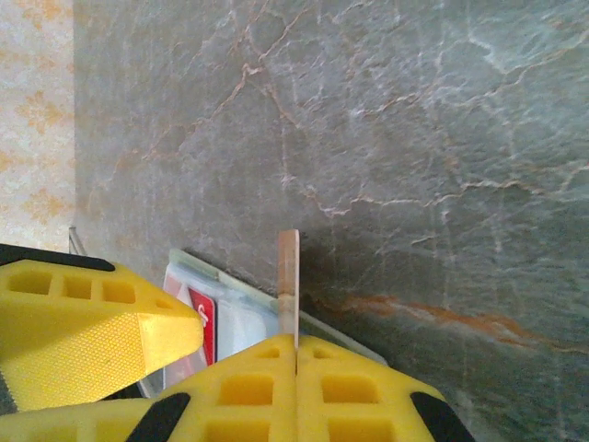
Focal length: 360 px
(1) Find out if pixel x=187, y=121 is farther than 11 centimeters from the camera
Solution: Yes
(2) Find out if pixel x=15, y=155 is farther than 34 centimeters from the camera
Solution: Yes
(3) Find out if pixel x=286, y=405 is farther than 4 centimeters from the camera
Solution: Yes
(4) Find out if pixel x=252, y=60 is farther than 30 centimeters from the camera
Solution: No
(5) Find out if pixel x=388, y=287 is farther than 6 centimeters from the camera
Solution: Yes
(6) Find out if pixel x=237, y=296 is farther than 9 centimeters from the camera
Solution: Yes
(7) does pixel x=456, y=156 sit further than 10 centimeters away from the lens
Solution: No
